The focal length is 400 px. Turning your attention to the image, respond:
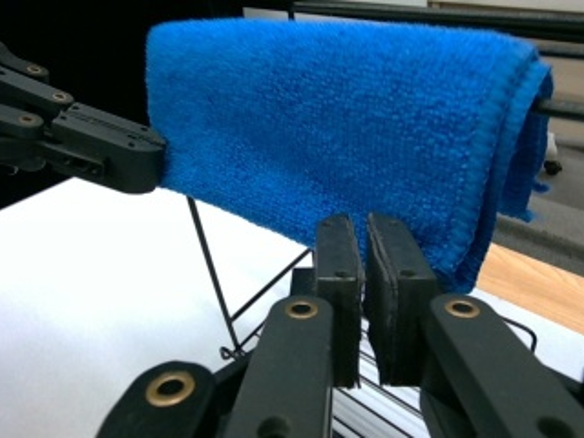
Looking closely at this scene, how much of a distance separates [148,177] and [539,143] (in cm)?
14.4

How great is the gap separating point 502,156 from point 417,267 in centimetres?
4.9

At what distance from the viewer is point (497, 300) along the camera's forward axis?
36.7 cm

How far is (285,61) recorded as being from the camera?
0.13 metres

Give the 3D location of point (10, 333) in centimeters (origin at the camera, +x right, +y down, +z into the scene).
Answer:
(-27.2, 11.1, 40.4)

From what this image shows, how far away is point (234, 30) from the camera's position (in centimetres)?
15.1

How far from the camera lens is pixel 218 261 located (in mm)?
454

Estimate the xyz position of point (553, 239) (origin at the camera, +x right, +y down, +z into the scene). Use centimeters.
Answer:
(88.0, 7.1, 125.8)

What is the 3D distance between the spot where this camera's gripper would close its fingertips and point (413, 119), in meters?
0.04

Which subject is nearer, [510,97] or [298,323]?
[298,323]

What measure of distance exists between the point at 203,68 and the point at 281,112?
0.04m

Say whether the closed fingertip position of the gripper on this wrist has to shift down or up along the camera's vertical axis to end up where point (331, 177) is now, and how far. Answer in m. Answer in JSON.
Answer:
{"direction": "up", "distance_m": 0.023}

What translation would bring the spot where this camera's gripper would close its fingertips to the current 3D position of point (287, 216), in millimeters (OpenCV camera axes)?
(-19, -9, 37)

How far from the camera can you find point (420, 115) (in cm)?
11.0

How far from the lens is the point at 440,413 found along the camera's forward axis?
0.07 m

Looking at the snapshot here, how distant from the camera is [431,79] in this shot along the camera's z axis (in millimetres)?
107

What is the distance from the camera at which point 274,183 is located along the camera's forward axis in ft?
0.49

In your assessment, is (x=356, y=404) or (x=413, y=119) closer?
(x=413, y=119)

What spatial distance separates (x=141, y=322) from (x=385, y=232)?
361 mm

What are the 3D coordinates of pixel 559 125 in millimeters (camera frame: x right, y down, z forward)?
(839, -296, 1173)

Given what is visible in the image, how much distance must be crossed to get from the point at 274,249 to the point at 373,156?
13.60 inches

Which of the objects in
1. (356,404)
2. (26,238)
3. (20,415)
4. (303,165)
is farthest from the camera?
(26,238)

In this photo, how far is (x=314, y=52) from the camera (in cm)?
12.8

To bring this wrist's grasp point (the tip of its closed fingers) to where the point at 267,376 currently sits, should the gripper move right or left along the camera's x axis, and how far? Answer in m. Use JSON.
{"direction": "left", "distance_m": 0.021}

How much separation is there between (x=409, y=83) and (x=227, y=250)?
38.0cm

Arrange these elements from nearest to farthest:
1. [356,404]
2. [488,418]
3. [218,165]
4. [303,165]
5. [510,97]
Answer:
[488,418], [510,97], [303,165], [218,165], [356,404]

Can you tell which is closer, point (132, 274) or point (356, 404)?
point (356, 404)
